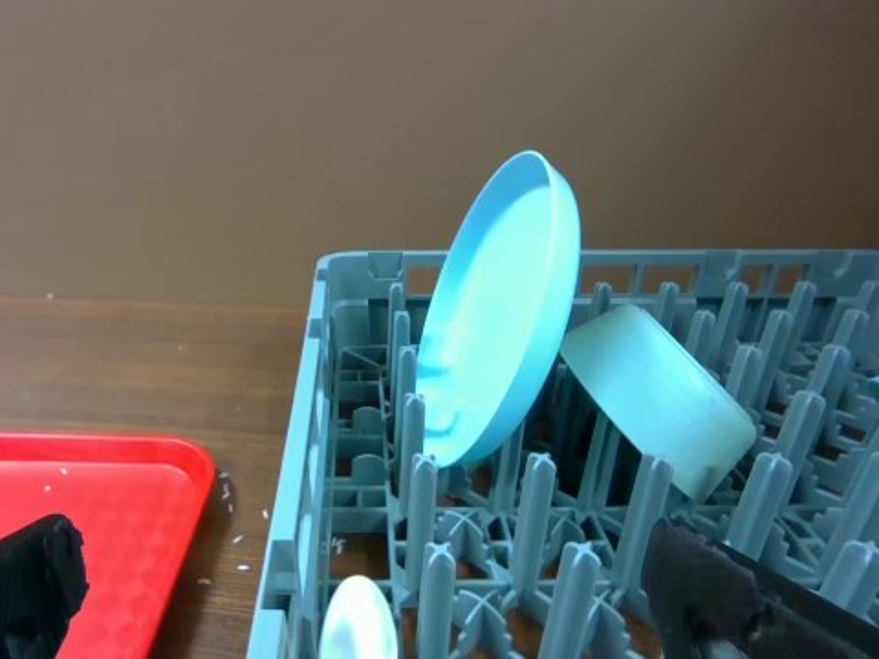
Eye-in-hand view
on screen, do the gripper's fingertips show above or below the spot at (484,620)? above
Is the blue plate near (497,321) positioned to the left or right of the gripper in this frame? right
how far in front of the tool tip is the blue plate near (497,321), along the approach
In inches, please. 10 inches
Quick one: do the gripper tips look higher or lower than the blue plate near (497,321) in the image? lower
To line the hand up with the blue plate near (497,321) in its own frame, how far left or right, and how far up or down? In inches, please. right by 3 inches, down by 3 inches
